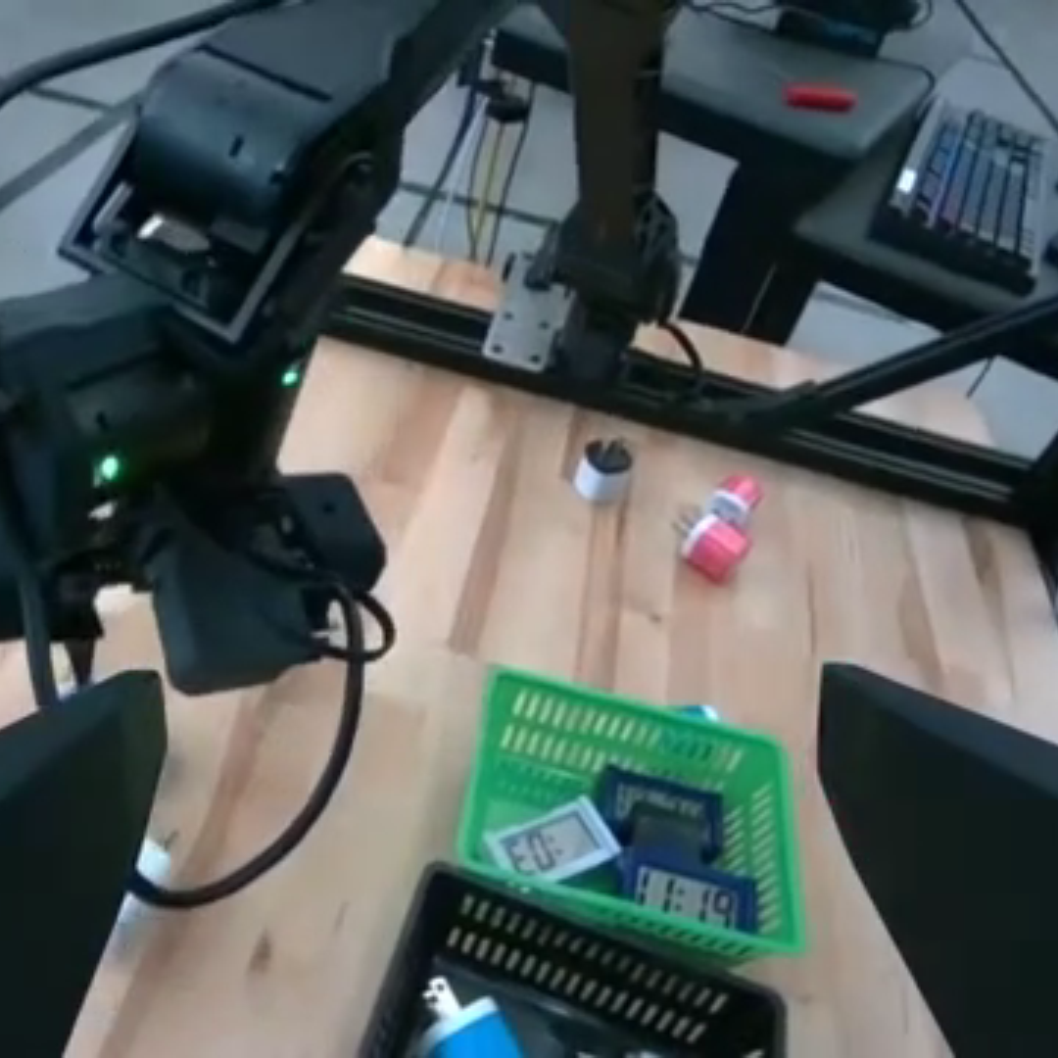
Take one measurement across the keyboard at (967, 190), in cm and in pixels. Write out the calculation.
Real span ≈ 14.6 cm
Endpoints: (904, 167), (1044, 220)
Apparent span = sqrt((1044 - 904)^2 + (220 - 167)^2) = 150 px
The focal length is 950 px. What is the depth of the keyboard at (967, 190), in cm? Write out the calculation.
Depth = focal length * real span / apparent span = 950 * 14.6 / 150 = 92.5 cm
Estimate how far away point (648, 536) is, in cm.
65.2
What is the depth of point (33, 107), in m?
2.865
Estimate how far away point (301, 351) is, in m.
0.324
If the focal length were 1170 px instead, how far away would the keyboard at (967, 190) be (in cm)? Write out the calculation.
Depth = focal length * real span / apparent span = 1170 * 14.6 / 150 = 113.9 cm
